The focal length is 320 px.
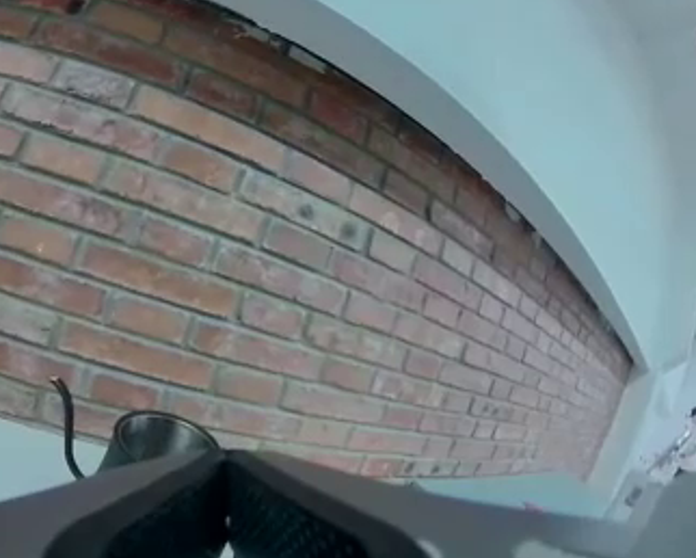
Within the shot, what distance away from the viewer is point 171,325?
398mm

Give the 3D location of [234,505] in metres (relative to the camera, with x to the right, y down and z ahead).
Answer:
(-0.032, 0.074, 0.088)

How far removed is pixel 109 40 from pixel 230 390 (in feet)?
1.812

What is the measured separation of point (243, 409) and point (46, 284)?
13.75 inches

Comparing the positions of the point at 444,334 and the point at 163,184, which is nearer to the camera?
the point at 163,184

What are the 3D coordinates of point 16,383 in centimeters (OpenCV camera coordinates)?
(-42.8, 14.4, 27.0)

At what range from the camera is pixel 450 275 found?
0.706 metres

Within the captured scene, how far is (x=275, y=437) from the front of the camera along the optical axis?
0.511 meters

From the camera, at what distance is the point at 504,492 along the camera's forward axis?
94.2 centimetres

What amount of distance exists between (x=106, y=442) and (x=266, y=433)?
259mm

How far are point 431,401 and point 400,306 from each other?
24.8cm

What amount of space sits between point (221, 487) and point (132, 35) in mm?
540

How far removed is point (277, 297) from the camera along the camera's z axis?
1.605 ft

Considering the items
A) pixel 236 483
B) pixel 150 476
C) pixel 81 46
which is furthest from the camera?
pixel 81 46

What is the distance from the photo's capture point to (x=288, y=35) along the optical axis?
0.415m

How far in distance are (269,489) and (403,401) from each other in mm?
638

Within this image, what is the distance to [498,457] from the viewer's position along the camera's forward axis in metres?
0.963

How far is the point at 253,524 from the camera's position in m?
0.082

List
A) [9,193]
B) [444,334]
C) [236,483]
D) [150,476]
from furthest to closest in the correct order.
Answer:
[444,334] → [9,193] → [236,483] → [150,476]

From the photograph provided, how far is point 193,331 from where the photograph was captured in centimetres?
41.7

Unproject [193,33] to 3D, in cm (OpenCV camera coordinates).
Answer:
(-19.4, -36.8, 38.0)

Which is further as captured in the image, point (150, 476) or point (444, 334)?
point (444, 334)

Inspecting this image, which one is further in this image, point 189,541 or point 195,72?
point 195,72
